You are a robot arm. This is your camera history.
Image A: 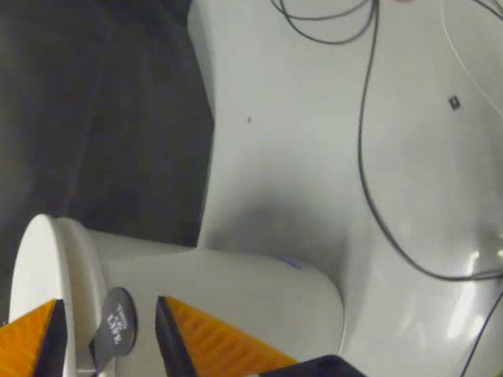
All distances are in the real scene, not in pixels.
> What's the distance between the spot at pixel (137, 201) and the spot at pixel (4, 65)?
~350 mm.
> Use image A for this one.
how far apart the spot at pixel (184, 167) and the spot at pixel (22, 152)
~296 mm.
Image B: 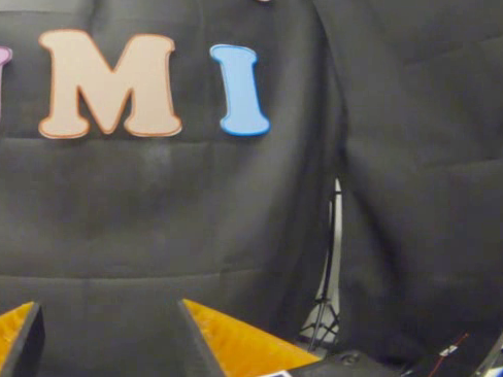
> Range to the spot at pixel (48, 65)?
~653 mm.
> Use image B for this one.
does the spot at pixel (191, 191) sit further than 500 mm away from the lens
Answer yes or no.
Yes.
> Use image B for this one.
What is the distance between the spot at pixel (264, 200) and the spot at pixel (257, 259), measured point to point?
~186 mm.
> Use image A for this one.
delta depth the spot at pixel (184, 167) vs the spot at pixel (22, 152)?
~204 mm.
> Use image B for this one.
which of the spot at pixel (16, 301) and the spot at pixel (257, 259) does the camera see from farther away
The spot at pixel (257, 259).
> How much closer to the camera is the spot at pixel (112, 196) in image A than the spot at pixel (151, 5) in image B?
290 mm.
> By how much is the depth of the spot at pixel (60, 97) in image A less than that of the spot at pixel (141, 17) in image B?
352 mm.
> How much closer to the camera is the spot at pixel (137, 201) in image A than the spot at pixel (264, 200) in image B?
360 mm.
